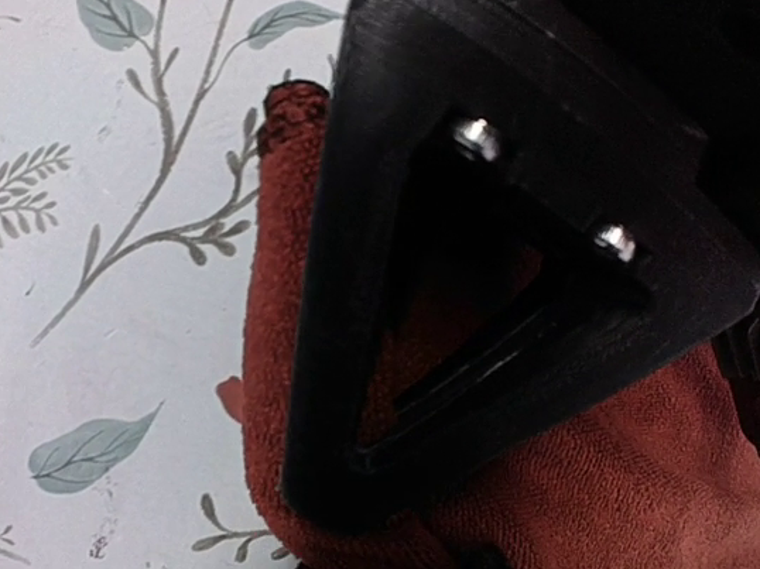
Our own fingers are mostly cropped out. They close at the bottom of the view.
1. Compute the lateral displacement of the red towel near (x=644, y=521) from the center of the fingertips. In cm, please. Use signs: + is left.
-6.5
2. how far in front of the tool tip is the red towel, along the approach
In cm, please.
1.3
